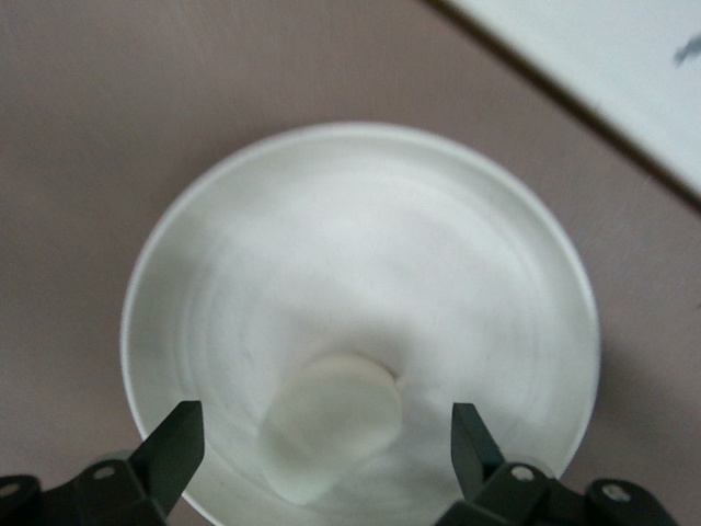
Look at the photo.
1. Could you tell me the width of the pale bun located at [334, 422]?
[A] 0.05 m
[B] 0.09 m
A
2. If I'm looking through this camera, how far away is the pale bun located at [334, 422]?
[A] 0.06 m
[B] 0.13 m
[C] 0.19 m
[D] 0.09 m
C
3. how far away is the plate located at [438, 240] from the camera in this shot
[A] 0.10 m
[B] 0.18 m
B
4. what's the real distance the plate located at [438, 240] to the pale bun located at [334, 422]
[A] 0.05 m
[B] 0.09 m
B
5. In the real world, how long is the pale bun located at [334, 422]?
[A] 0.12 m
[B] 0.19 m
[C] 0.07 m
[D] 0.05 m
C
